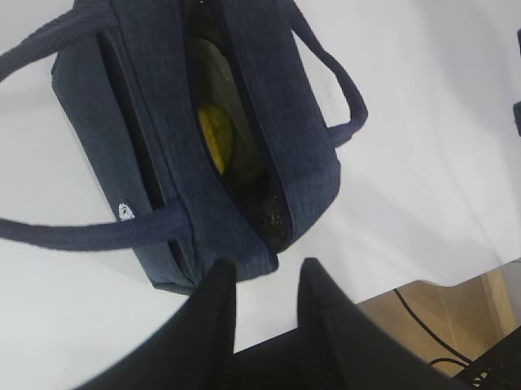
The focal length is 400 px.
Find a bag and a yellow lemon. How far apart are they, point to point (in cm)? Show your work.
Bag: at (163, 121), depth ≈ 21.3 cm
Yellow lemon: at (213, 136), depth ≈ 30.3 cm
Offset across the image ≈ 1.6 cm
Depth offset = 30.3 - 21.3 = 9.0 cm
Total distance = √(offset across the image² + depth offset²) = √(1.6² + 9.0²) = 9.1 cm
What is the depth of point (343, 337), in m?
0.077
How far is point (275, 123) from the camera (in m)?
0.255
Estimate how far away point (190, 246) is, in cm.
22.2
